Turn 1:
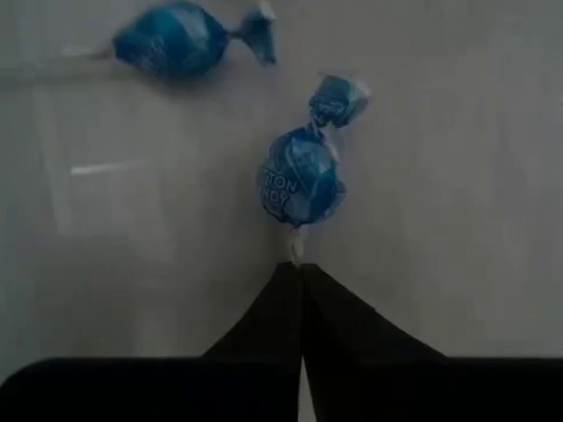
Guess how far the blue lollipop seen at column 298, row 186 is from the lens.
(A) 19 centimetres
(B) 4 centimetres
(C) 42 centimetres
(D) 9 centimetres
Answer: D
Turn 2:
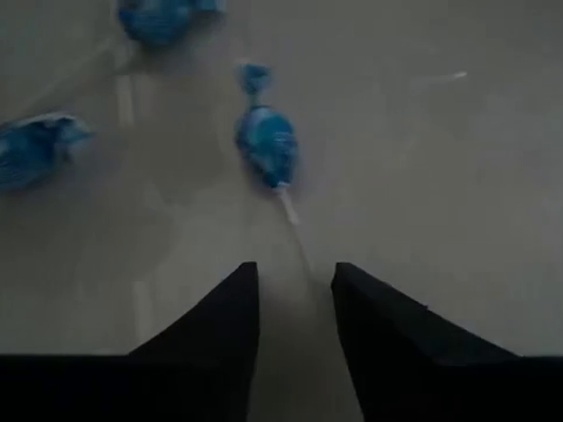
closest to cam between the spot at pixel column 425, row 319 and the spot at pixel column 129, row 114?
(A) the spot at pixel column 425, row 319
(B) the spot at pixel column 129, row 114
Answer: A
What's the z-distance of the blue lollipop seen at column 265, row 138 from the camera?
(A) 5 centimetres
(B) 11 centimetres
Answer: B
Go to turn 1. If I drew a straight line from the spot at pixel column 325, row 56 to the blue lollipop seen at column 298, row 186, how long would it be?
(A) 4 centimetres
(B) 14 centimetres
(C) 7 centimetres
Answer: A
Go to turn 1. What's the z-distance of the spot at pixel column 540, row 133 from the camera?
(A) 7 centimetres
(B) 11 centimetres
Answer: B
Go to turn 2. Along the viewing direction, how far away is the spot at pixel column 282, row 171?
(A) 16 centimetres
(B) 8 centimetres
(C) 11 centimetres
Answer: C
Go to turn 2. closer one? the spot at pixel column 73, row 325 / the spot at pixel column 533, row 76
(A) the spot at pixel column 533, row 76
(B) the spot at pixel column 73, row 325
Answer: B
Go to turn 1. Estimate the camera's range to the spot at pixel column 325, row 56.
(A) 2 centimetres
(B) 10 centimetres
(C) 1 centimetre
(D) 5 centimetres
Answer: B
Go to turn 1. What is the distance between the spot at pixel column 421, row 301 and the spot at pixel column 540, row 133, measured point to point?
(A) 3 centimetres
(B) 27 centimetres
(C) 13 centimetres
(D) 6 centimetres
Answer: D
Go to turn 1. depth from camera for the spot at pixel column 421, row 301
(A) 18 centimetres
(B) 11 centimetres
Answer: B
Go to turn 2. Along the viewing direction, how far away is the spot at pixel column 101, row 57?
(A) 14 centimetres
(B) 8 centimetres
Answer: A
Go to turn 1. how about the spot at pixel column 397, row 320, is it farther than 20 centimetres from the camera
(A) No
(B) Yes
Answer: A
